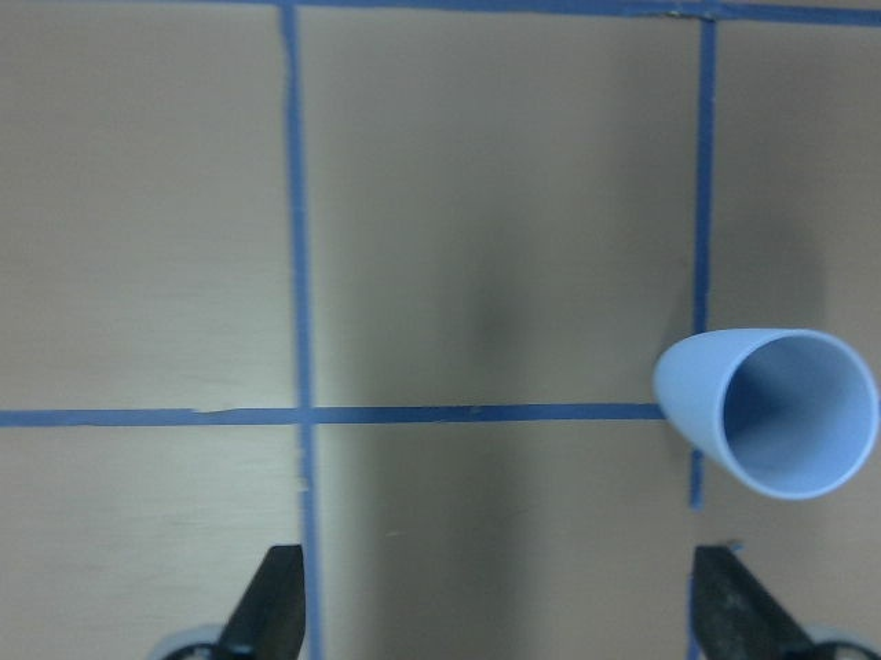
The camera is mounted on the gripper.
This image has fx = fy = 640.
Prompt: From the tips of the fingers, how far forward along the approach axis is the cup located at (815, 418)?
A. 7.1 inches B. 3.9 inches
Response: A

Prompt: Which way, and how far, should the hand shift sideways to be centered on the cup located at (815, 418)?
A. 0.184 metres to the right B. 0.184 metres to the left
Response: A

